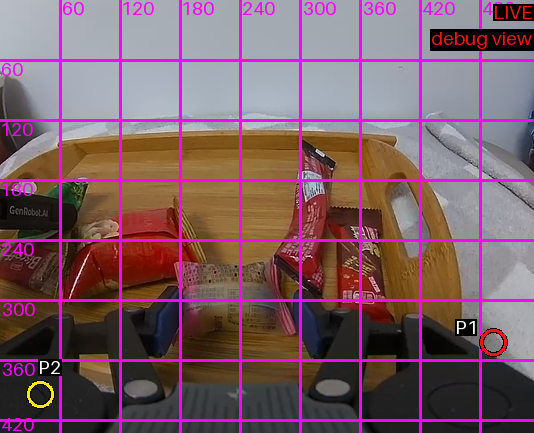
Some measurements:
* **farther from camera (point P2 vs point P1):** point P1
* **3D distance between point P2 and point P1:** 218mm
